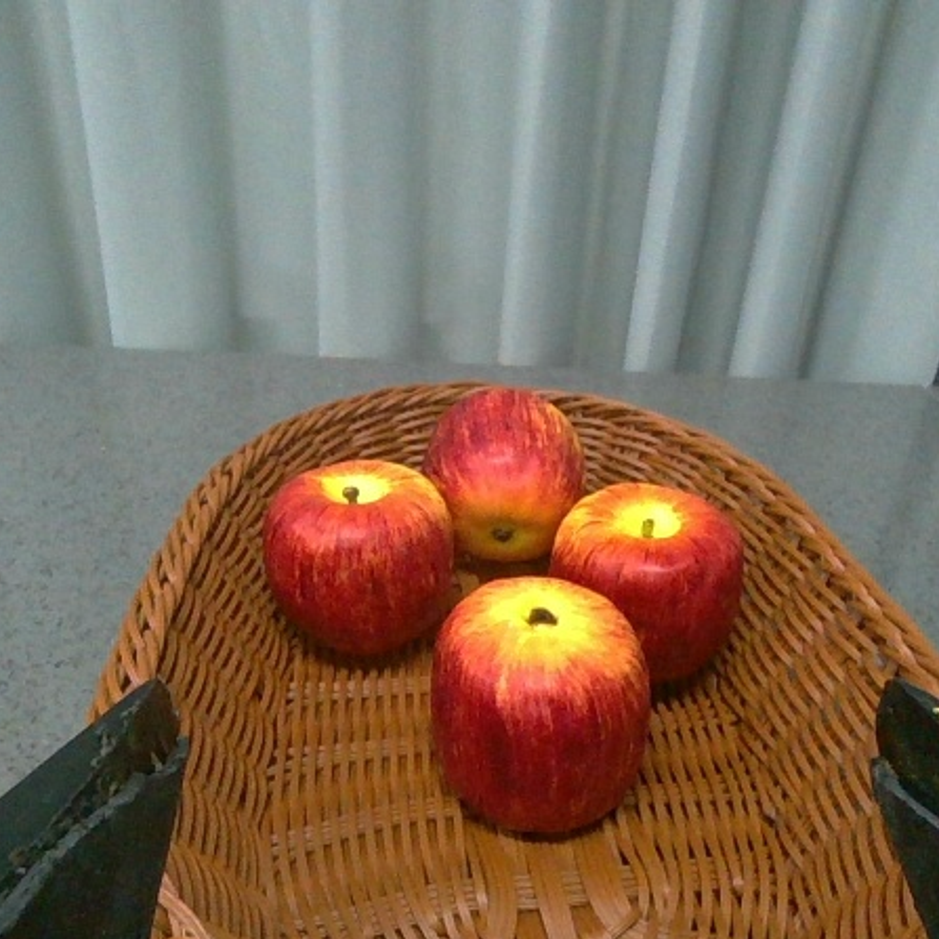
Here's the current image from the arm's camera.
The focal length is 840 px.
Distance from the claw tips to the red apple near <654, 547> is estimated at 19.2 centimeters.
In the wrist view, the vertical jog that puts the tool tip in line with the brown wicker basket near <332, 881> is 14.0 centimeters down.
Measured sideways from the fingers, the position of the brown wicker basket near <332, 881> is 3.8 centimeters left.
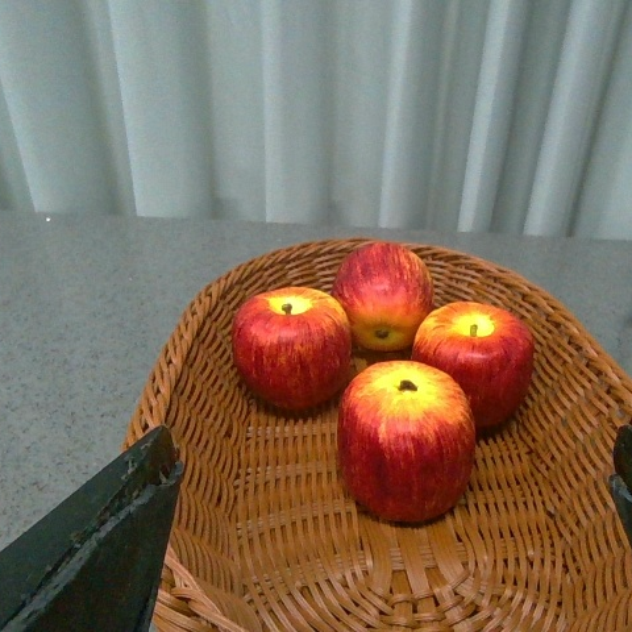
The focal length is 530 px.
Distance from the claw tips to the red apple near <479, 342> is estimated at 19.1 centimeters.
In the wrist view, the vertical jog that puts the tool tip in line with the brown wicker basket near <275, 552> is 13.9 centimeters down.
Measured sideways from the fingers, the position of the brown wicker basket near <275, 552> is 3.7 centimeters left.
